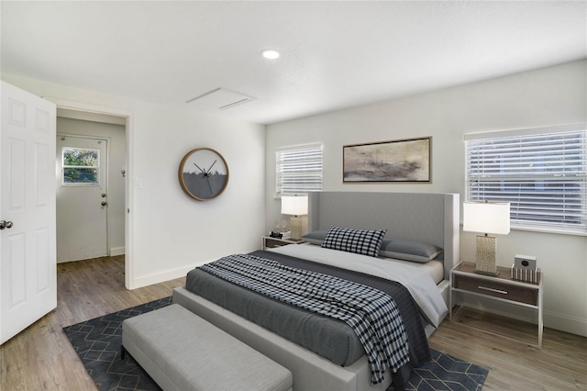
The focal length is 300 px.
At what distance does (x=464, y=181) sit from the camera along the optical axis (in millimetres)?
3240

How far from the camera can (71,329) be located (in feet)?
8.95

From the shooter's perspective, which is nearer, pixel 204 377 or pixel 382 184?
pixel 204 377

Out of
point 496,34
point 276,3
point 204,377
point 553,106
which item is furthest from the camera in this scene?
point 553,106

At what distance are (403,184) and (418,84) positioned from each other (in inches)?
46.0

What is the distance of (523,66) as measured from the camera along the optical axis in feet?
8.94

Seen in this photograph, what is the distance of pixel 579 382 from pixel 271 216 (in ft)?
13.8

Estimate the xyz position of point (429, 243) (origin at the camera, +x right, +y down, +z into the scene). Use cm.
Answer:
(152, 54, 331)

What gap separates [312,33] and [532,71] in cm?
224

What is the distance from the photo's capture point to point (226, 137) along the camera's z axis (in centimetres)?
477

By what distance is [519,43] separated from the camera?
2295 mm

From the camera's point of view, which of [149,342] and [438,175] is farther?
[438,175]

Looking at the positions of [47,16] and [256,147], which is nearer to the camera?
[47,16]

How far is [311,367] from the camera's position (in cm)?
163

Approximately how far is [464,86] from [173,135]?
3.68 m

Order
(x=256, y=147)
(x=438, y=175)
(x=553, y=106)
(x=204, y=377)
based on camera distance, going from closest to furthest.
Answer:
(x=204, y=377) < (x=553, y=106) < (x=438, y=175) < (x=256, y=147)

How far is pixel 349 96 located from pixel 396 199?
4.53 ft

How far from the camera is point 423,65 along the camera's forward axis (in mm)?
2703

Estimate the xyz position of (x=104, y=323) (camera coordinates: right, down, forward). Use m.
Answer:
(-1.82, 1.23, 2.85)

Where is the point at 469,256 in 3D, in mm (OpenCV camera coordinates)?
(1920, 667, 3238)

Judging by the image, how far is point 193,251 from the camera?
4453 mm

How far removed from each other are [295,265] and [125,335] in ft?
4.80

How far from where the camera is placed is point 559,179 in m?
2.71
